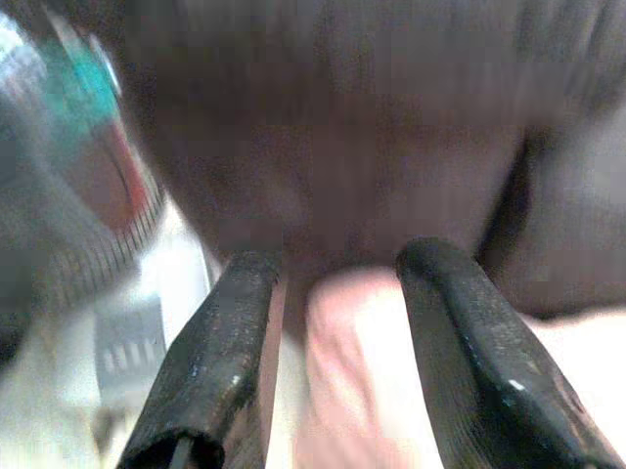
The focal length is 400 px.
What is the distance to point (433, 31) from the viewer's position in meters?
0.134

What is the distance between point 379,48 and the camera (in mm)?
142

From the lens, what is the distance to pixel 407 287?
0.096m

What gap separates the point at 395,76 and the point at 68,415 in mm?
608

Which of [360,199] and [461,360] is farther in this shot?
[360,199]

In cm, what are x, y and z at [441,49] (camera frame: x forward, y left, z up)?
(13.9, -4.5, 6.4)

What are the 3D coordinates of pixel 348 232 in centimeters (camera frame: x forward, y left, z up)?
(27.1, -2.3, -0.1)

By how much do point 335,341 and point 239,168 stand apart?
14.2 cm

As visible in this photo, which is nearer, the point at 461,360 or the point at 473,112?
the point at 461,360

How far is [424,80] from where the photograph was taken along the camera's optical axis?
15.3 cm

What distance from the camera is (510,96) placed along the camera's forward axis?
0.516 feet

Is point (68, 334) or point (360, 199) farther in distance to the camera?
point (68, 334)

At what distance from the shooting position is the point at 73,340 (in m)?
0.538

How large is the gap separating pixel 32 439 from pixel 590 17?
69.5 cm

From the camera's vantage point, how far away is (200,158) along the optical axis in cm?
22.0

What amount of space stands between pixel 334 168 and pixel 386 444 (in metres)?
0.192

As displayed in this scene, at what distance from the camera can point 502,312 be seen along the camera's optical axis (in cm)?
6.4
